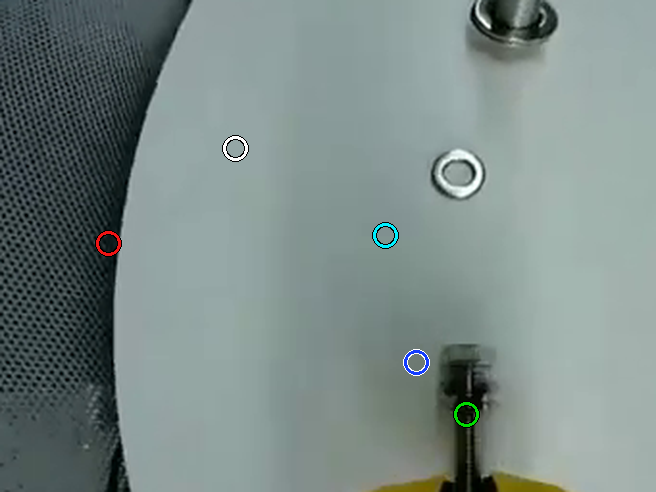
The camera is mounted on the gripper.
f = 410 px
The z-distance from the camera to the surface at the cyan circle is 14.3 centimeters.
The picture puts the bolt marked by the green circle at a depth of 11.3 centimeters.
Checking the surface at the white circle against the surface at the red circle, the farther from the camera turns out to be the surface at the red circle.
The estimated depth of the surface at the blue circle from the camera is 12.9 centimeters.
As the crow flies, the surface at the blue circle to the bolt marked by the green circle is 2.4 centimeters.
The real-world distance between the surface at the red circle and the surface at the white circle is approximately 9.2 centimeters.
